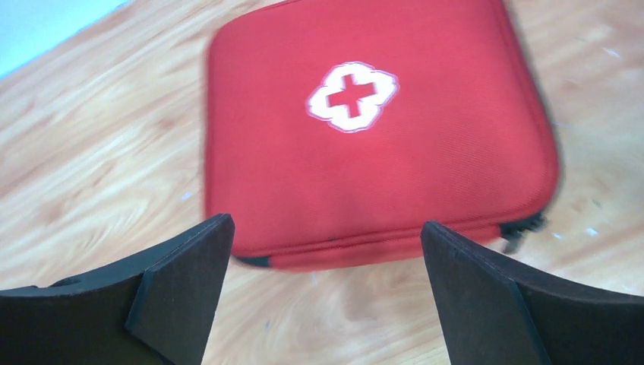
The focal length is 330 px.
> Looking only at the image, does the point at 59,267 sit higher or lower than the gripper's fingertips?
lower
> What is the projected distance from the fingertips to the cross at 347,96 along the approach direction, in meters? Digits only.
0.132
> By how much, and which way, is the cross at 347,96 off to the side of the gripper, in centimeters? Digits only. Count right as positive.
1.3
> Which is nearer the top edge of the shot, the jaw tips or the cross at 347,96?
the cross at 347,96
